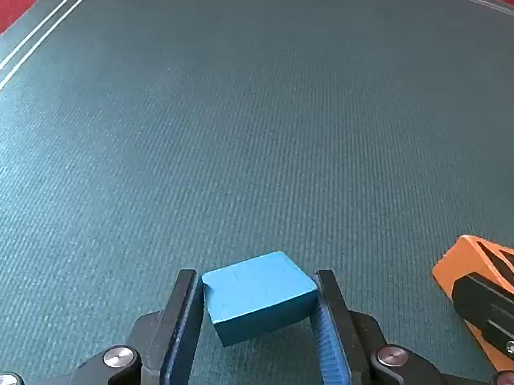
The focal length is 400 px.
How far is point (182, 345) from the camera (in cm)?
8.7
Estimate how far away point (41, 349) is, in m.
0.117
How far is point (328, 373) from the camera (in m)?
0.087
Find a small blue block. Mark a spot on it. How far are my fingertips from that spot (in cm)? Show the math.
Where the fingertips would meet: at (259, 280), depth ~ 13.1 cm
Small blue block: at (256, 295), depth ~ 10.9 cm
Forward = object depth - fingertip depth = 10.9 - 13.1 = -2.2 cm
Right of the fingertips ~ -0.1 cm
Down from the fingertips ~ -0.1 cm
Distance = sqrt(forward**2 + right**2 + down**2) = sqrt((-2.2)**2 + (-0.1)**2 + (-0.1)**2) = 2.2 cm
